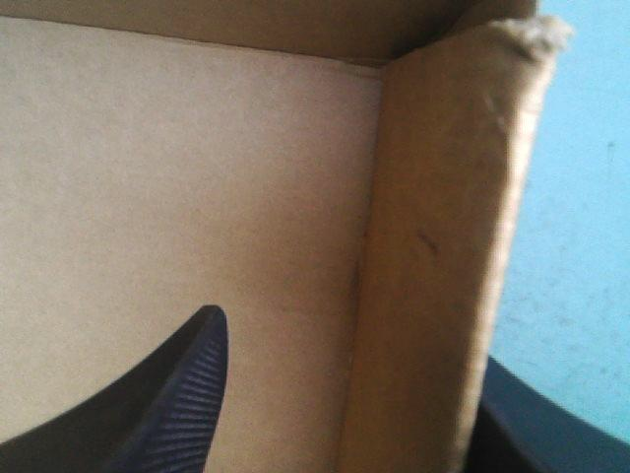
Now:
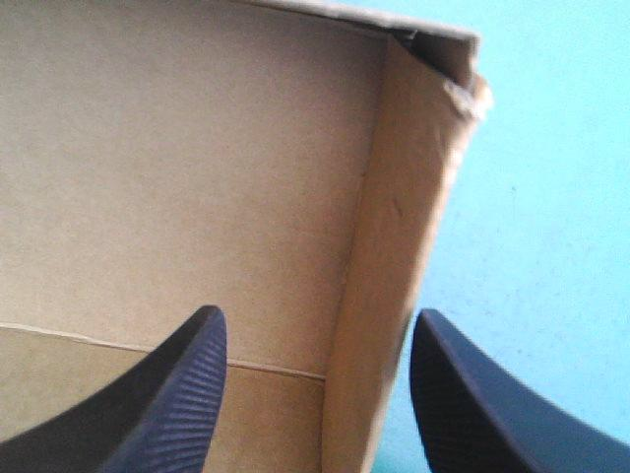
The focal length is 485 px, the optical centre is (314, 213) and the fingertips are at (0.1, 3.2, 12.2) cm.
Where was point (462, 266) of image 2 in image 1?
[529, 258]
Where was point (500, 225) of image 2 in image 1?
[587, 198]
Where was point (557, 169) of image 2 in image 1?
out of view
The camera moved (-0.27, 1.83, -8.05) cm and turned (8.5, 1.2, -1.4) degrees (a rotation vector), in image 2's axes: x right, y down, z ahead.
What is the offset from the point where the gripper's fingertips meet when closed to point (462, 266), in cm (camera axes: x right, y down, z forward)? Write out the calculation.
In image 1: (529, 258)
Lens distortion: small
Corrected for the turn = (529, 258) rotated by (-8.5, -1.2, 1.4) degrees = (520, 337)
Shift in y = 337 − 266 = 71 px
Pixels from centre = 337 − 213 = 124 px
Depth = (focal length × move down − pixels from centre × move ahead) / shift = (485 × 1.83 − 124 × (-8.05)) / 71 = (887.55 − (-998.2)) / 71 = 1885.75 / 71 = 26.6 cm
Right of the camera = (x − centre x) × depth / focal length = (462 − 314) × 26.6 / 485 = 8.1 cm
Down from the camera = (y − centre y) × depth / focal length = (266 − 213) × 26.6 / 485 = 2.9 cm
From the fingertips = (right, down, depth) − fingertips = (8.1, 2.9, 26.6) − (0.1, 3.2, 12.2) = (8.0, -0.3, 14.4) cm
If I closed now, would that point be between the fingertips? no
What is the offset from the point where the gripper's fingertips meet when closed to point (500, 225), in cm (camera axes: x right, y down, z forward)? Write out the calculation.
In image 1: (587, 198)
Lens distortion: small
Corrected for the turn = (587, 198) rotated by (-8.5, -1.2, 1.4) degrees = (575, 277)
Shift in x = 575 − 500 = 75 px
Pixels from centre = 575 − 314 = 261 px
Depth = (focal length × move right − pixels from centre × move ahead) / shift = (485 × (-0.27) − 261 × (-8.05)) / 75 = (-130.95 − (-2101.05)) / 75 = 1970.1 / 75 = 26.3 cm
Right of the camera = (x − centre x) × depth / focal length = (500 − 314) × 26.3 / 485 = 10.1 cm
Down from the camera = (y − centre y) × depth / focal length = (225 − 213) × 26.3 / 485 = 0.7 cm
From the fingertips = (right, down, depth) − fingertips = (10.1, 0.7, 26.3) − (0.1, 3.2, 12.2) = (10.0, -2.5, 14.1) cm
If I closed now, would that point be between the fingertips? no
